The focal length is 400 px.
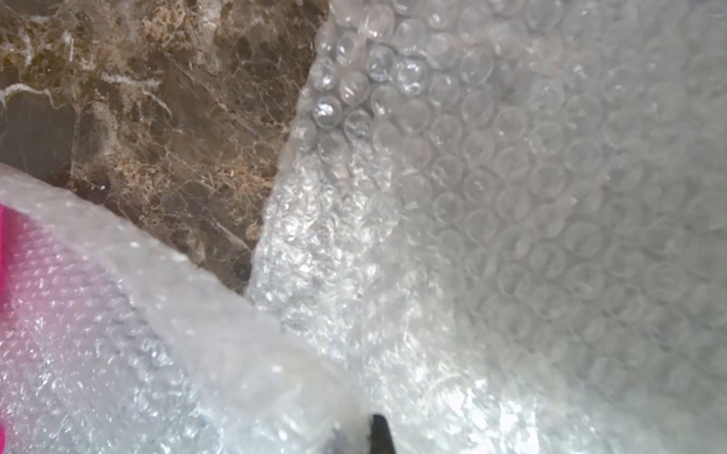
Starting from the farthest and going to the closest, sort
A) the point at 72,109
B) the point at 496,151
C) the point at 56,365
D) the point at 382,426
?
the point at 72,109
the point at 56,365
the point at 496,151
the point at 382,426

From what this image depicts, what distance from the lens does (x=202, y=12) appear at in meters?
0.187

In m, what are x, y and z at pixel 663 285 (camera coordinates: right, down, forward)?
(0.076, 0.014, 0.103)

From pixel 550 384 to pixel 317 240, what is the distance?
84mm

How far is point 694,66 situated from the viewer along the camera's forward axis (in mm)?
97

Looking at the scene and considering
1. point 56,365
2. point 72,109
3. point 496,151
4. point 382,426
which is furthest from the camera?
point 72,109

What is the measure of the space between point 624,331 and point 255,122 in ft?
0.505

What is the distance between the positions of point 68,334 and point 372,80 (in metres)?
0.187

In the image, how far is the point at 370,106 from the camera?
12.9cm

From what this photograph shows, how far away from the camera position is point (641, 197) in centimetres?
10.4

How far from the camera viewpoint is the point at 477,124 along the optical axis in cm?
11.9

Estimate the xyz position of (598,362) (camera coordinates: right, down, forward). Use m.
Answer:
(0.064, 0.034, 0.111)

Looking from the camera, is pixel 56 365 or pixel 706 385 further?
pixel 56 365

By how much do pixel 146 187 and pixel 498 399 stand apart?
0.192m

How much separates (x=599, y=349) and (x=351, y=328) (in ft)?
0.251

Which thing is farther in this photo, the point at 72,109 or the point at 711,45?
the point at 72,109

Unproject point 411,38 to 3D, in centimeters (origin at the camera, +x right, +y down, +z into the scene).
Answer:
(1.5, -5.4, 12.1)

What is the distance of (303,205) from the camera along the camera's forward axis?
145 millimetres

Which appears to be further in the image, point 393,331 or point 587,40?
point 393,331

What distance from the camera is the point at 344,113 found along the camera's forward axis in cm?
13.2

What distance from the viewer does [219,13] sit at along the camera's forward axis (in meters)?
0.183

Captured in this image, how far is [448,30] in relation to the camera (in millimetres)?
117

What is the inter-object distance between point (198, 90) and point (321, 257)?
0.350ft
